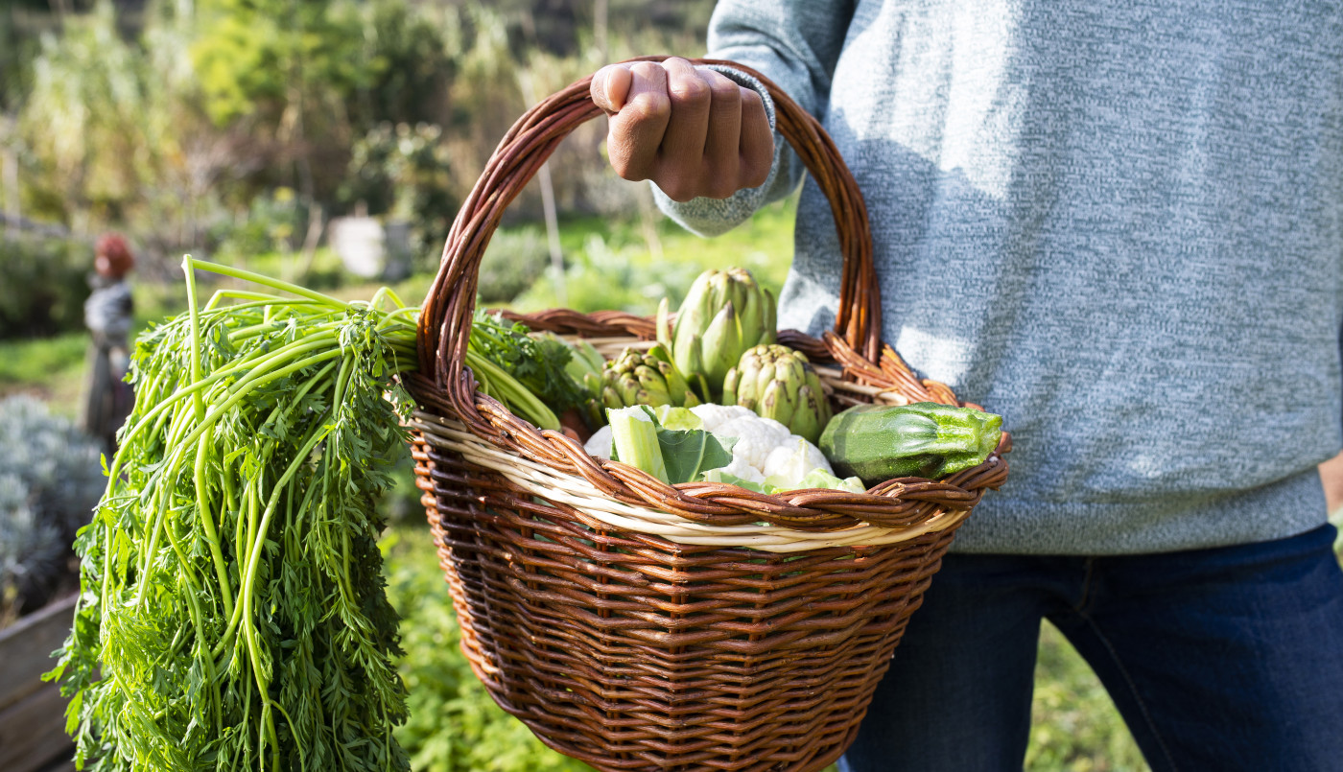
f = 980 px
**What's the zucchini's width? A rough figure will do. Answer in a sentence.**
It measures about 0.04 m.

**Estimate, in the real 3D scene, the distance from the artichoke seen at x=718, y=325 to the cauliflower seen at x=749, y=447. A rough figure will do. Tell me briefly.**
Around 0.11 m, point to point.

